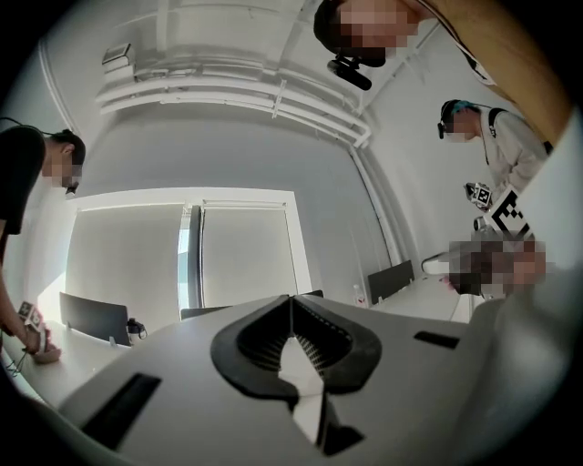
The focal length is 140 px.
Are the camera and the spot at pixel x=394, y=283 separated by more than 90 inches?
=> Nope.
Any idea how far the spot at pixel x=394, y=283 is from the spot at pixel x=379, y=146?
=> Measured in 3D, the distance from the spot at pixel x=394, y=283 to the spot at pixel x=379, y=146 is 79.9 inches.
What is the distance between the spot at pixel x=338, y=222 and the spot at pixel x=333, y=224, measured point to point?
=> The vector from the spot at pixel x=338, y=222 to the spot at pixel x=333, y=224 has a length of 2.5 inches.
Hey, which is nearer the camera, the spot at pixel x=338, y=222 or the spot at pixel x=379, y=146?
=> Between the spot at pixel x=379, y=146 and the spot at pixel x=338, y=222, the nearer to the camera turns out to be the spot at pixel x=338, y=222.
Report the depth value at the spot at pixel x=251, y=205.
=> The distance between the lens and the spot at pixel x=251, y=205 is 44.4 inches.
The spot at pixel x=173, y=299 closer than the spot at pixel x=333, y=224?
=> Yep.
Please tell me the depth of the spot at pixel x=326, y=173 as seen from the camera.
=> The spot at pixel x=326, y=173 is at a depth of 55.2 inches.
